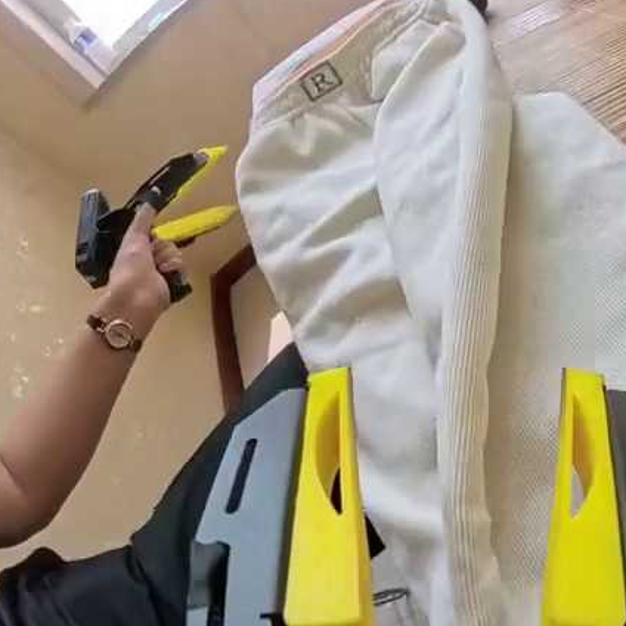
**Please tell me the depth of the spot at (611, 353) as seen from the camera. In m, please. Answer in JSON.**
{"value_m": 0.155}

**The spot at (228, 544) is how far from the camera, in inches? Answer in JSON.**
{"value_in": 2.9}

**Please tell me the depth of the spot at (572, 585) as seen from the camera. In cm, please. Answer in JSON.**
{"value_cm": 4.8}

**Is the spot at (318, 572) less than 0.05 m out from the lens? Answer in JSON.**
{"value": false}

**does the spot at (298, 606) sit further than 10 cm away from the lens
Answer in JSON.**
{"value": false}

